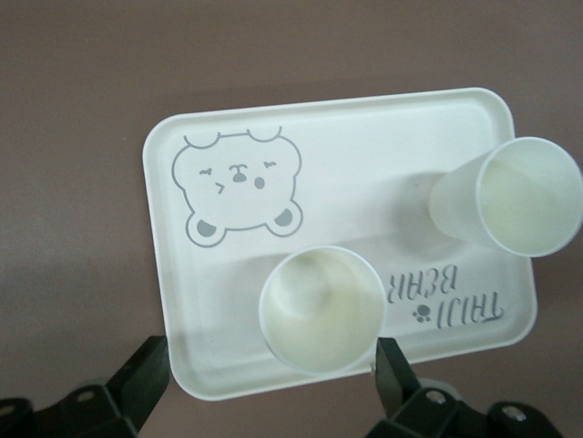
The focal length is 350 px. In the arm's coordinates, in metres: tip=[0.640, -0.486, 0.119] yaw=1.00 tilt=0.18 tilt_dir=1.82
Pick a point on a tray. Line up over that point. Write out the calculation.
Tray: pixel (251, 186)
Going straight down, the gripper lands at: (267, 331)
Error right in the image: about -0.008 m
Error up in the image: about 0.097 m
Image right, in the arm's axes = (cos(yaw), sin(yaw)) = (cos(1.00), sin(1.00)) = (0.540, 0.841)
Image up, in the arm's axes = (-sin(yaw), cos(yaw)) = (-0.841, 0.540)
Move = error right * image right + error up * image up = -0.008 * (0.540, 0.841) + 0.097 * (-0.841, 0.540) = (-0.086, 0.046) m
Goal = tip + move = (0.640, -0.486) + (-0.086, 0.046) = (0.554, -0.440) m
Distance to move = sqrt((-0.086)^2 + 0.046^2) = 0.098 m
Lined up already (within 0.02 m)? 0.098 >= 0.02, so no
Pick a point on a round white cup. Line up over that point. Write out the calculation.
Round white cup: pixel (513, 200)
Going straight down, the gripper lands at: (267, 331)
Error right in the image: about 0.196 m
Error up in the image: about 0.082 m
Image right, in the arm's axes = (cos(yaw), sin(yaw)) = (cos(1.00), sin(1.00)) = (0.540, 0.841)
Image up, in the arm's axes = (-sin(yaw), cos(yaw)) = (-0.841, 0.540)
Move = error right * image right + error up * image up = 0.196 * (0.540, 0.841) + 0.082 * (-0.841, 0.540) = (0.037, 0.209) m
Goal = tip + move = (0.640, -0.486) + (0.037, 0.209) = (0.677, -0.277) m
Distance to move = sqrt(0.037^2 + 0.209^2) = 0.212 m
Lined up already (within 0.02 m)? 0.212 >= 0.02, so no
